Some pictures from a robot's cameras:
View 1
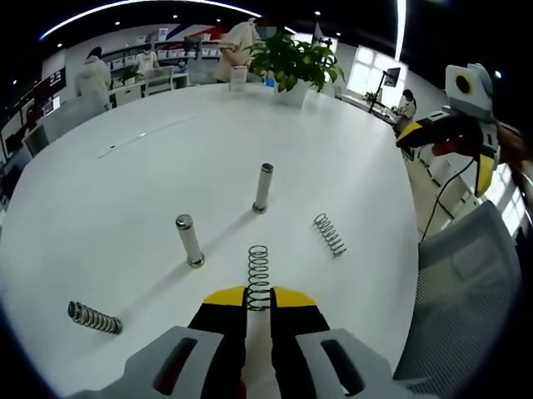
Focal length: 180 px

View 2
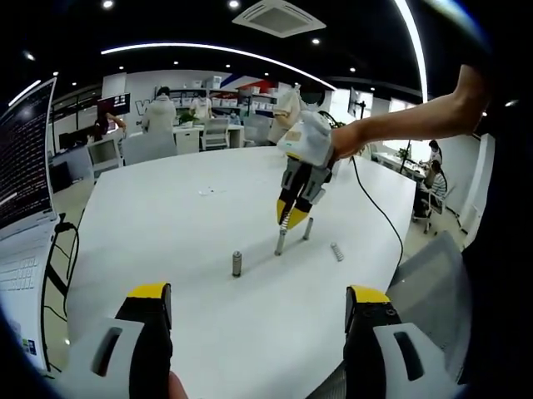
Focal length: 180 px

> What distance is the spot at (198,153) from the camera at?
The z-distance from the camera to the spot at (198,153) is 105.9 centimeters.
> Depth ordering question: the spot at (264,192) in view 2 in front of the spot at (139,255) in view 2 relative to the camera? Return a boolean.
false
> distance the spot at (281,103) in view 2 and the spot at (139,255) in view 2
The direct distance between the spot at (281,103) in view 2 and the spot at (139,255) in view 2 works out to 168.5 centimeters.
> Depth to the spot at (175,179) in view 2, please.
The spot at (175,179) in view 2 sits 67.1 centimeters from the camera.
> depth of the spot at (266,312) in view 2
The spot at (266,312) in view 2 lies at roughly 24.5 centimeters from the camera.
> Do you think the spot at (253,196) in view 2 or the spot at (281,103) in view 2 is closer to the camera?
Of the two, the spot at (253,196) in view 2 and the spot at (281,103) in view 2, the one nearest the camera is the spot at (253,196) in view 2.
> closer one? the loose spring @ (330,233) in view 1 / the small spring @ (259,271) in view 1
Of the two, the loose spring @ (330,233) in view 1 and the small spring @ (259,271) in view 1, the one nearest the camera is the small spring.
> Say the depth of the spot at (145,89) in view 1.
The spot at (145,89) in view 1 has a depth from the camera of 174.3 centimeters.
